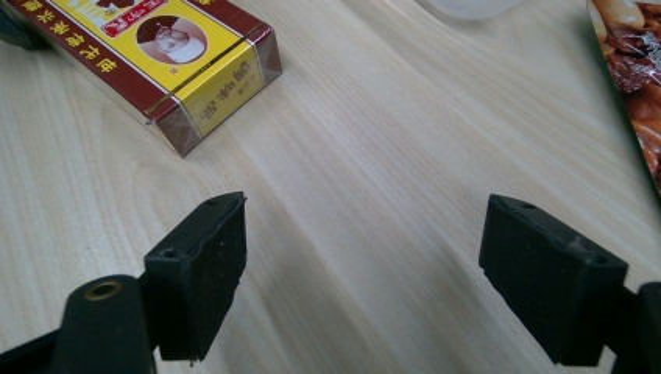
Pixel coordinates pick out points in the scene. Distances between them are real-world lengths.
Could you work out the distance between pixel column 183, row 323 and pixel column 470, row 27? Answer in a sentence. Measured point to point, pixel column 183, row 323 and pixel column 470, row 27 are 171 millimeters apart.
Pixel column 625, row 141 or pixel column 183, row 323: which one is nearer the camera? Answer in a sentence. Of pixel column 183, row 323 and pixel column 625, row 141, the one nearer the lens is pixel column 183, row 323.
which is nearer, pixel column 470, row 27 or pixel column 47, row 17
Answer in a sentence. For pixel column 470, row 27 versus pixel column 47, row 17, closer to the camera is pixel column 47, row 17.
